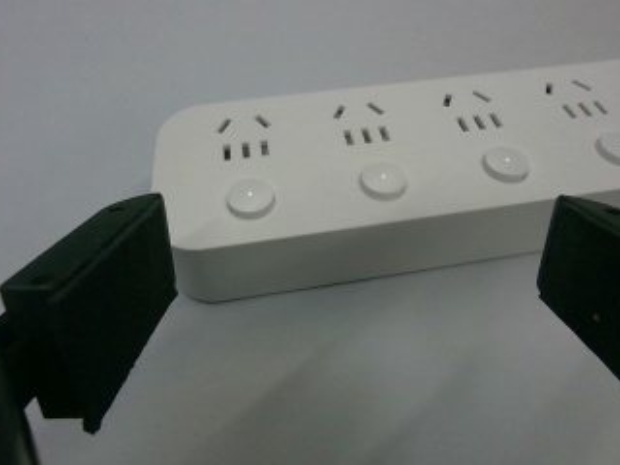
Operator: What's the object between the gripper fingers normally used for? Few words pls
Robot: Powering multiple electrical devices
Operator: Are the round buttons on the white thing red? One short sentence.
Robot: No, the round buttons are white.
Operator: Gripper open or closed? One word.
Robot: Open
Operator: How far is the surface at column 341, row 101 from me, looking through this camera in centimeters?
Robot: 16.0
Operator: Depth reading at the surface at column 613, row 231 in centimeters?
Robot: 7.4
